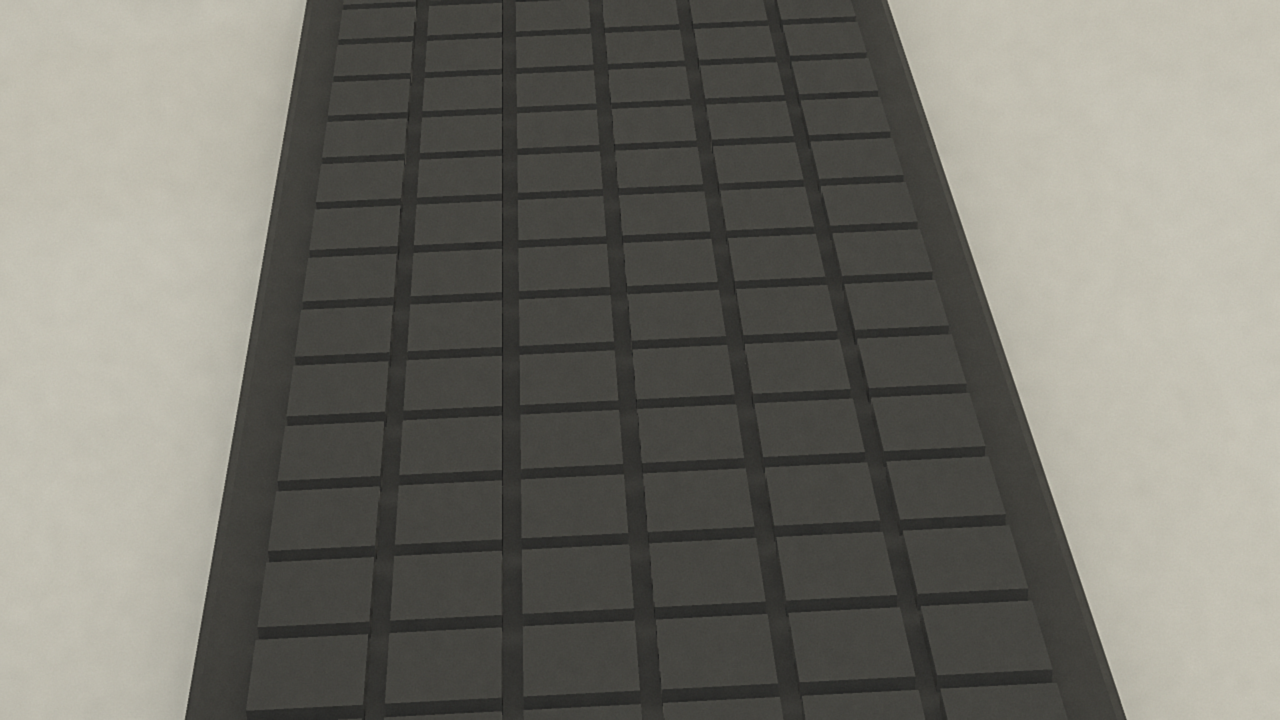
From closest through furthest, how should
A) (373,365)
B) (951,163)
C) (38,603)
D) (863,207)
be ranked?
(38,603)
(373,365)
(863,207)
(951,163)

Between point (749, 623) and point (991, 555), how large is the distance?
3.9 cm

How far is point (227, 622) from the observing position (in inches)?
14.60

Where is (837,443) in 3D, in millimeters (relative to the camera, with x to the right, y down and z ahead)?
(31, 13, 402)

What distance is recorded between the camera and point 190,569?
40.7cm

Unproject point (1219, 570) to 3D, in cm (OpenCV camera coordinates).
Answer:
(9.1, 3.3, 39.9)

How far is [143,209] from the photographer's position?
1.691ft

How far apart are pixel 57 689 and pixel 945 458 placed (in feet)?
0.462

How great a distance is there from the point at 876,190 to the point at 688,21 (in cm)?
9.5

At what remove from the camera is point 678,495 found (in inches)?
15.37

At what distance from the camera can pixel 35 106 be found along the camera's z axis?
1.835 ft

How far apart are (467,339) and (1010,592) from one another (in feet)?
0.367

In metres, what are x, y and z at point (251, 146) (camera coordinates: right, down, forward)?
(-0.082, -0.045, 0.539)

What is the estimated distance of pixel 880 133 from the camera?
498 millimetres

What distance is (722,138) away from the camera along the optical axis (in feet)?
1.631

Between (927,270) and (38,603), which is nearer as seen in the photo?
(38,603)

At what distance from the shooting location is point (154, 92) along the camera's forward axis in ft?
1.850

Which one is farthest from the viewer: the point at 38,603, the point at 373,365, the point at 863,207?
the point at 863,207

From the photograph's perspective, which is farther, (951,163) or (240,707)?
(951,163)

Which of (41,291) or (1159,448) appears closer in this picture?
(1159,448)

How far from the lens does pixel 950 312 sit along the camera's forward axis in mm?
442

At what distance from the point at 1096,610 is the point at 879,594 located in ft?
0.140

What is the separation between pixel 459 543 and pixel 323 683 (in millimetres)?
38
